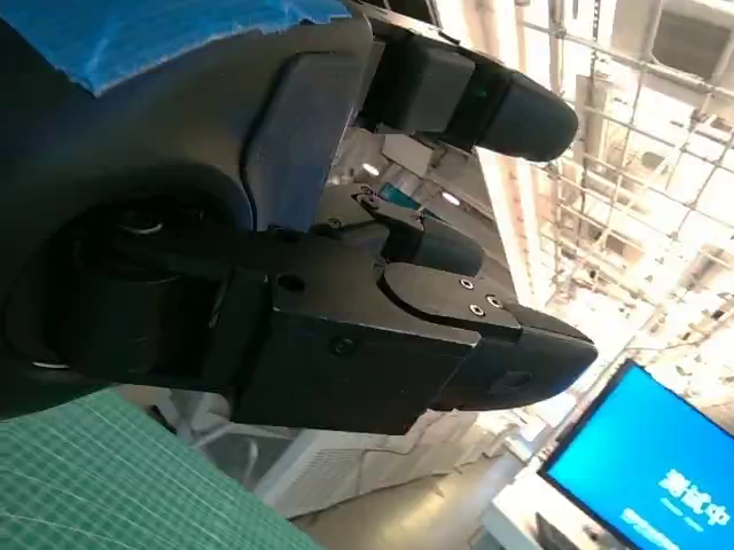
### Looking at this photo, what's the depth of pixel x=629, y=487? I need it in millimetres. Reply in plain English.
Along the camera's viewing axis, pixel x=629, y=487 is 962 millimetres out.

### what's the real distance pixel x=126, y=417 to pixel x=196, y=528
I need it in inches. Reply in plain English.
The direct distance between pixel x=126, y=417 and pixel x=196, y=528 works out to 4.7 inches.

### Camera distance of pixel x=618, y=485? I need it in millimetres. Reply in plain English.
Along the camera's viewing axis, pixel x=618, y=485 is 963 millimetres out.

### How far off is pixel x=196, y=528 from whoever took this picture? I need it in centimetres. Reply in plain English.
Measured from the camera, pixel x=196, y=528 is 35.1 centimetres away.

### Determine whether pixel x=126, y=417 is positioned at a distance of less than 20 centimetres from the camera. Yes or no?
no

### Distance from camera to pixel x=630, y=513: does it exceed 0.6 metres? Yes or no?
yes

